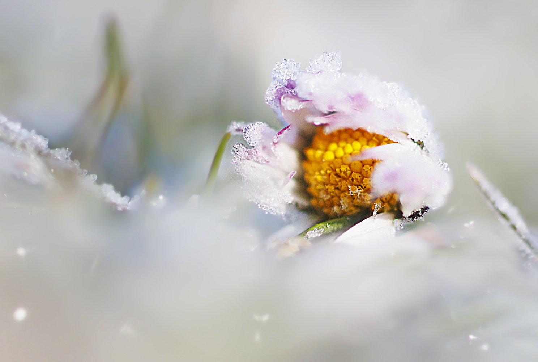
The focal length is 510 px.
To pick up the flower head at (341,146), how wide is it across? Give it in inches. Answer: Best guess: 0.7 in.
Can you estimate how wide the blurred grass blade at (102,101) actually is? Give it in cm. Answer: Maybe 0.3 cm.
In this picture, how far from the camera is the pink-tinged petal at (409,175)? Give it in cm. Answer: Its depth is about 4.0 cm.
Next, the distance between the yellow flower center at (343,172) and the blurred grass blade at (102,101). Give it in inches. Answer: It's about 1.0 in.
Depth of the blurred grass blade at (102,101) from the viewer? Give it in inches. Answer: Approximately 2.0 in.
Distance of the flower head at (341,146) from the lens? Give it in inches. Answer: Its depth is about 1.6 in.
